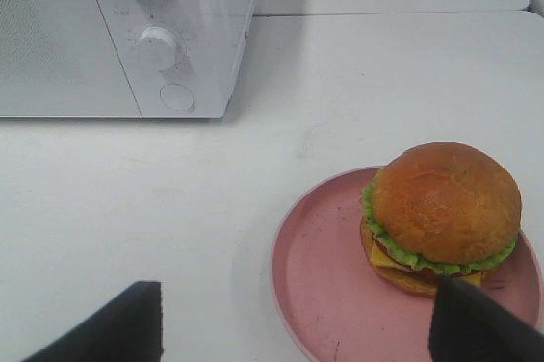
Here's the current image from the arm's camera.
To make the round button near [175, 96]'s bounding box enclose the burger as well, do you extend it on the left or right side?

right

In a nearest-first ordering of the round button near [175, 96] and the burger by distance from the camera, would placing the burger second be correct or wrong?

wrong

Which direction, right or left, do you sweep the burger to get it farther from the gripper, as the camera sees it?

right

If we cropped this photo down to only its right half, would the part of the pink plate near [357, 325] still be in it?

yes

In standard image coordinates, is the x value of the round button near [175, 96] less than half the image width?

yes

